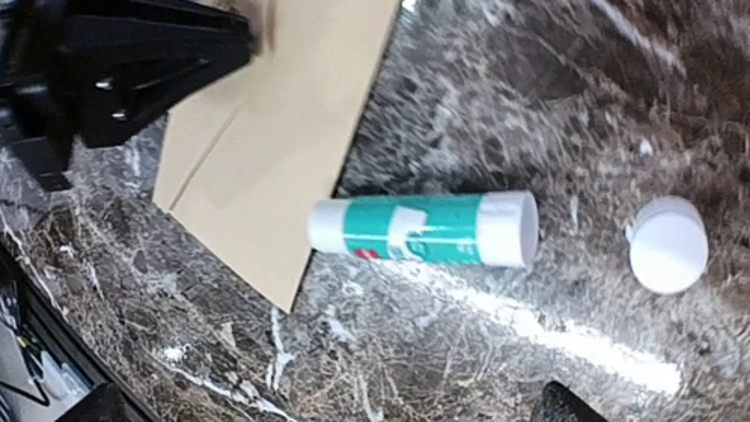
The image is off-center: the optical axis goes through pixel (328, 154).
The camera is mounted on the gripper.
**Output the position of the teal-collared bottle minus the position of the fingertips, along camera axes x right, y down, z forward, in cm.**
(4.9, -3.0, 5.7)

